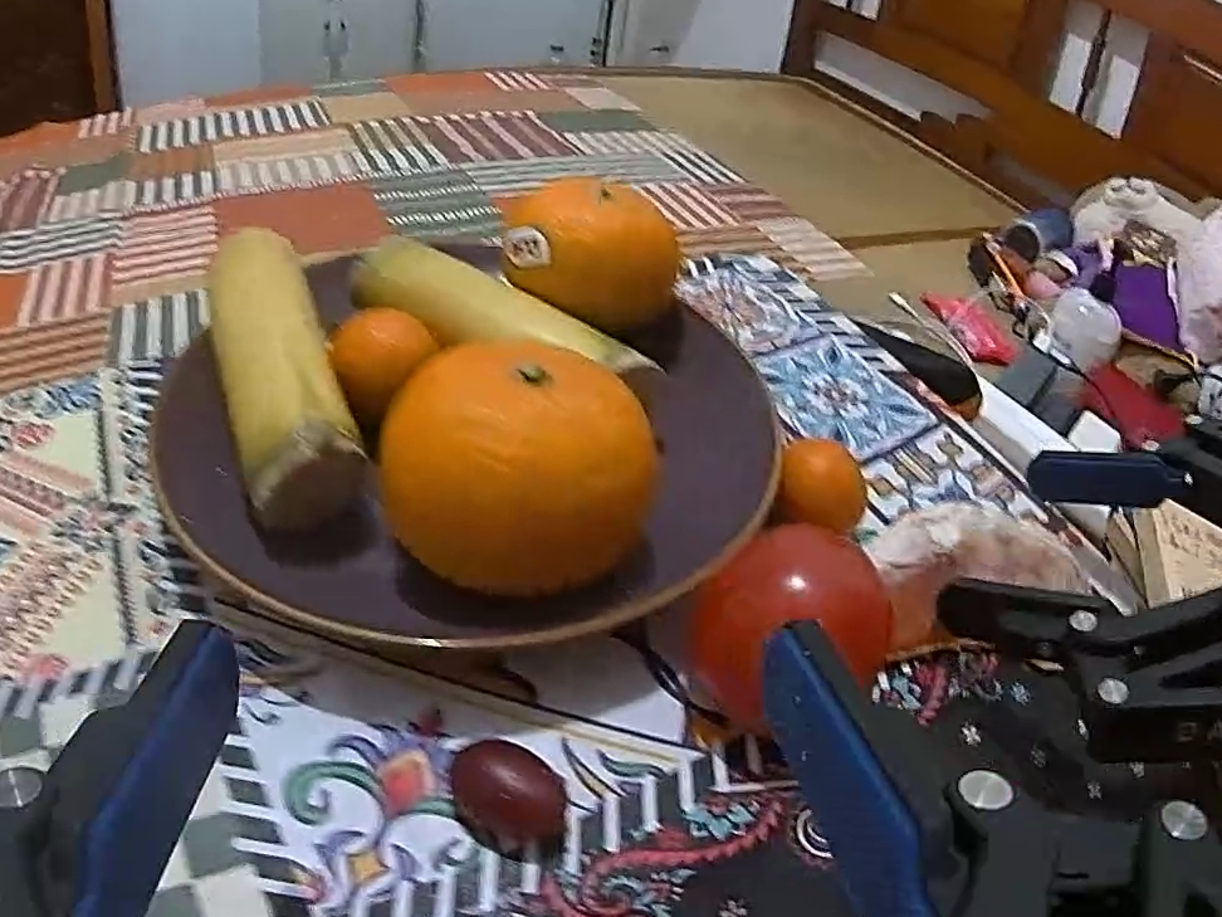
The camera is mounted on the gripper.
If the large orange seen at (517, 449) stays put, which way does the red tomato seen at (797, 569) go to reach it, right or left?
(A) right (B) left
B
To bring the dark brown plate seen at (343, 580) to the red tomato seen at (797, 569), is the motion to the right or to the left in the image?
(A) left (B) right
B
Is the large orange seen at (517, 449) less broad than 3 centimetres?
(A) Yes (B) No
B
